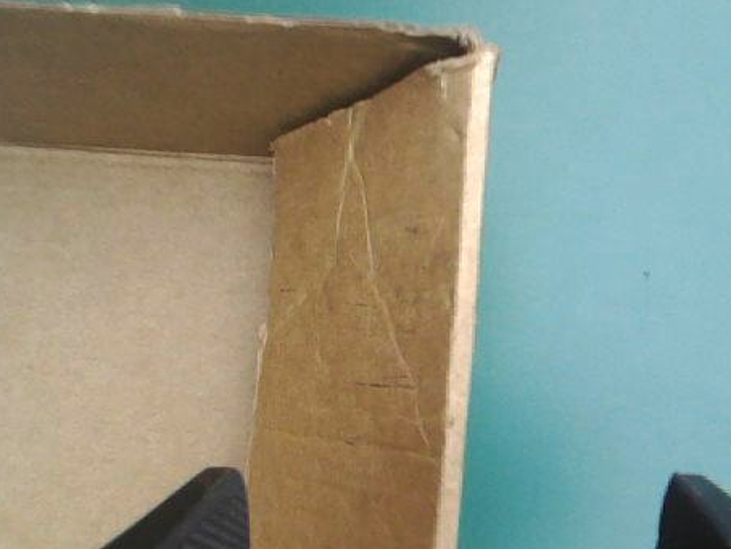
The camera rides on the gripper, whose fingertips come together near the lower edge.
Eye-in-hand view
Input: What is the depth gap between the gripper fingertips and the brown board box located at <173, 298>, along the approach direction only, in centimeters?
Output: The brown board box located at <173, 298> is 15.9cm ahead.
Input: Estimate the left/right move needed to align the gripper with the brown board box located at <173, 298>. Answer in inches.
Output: Should be 3.8in left.
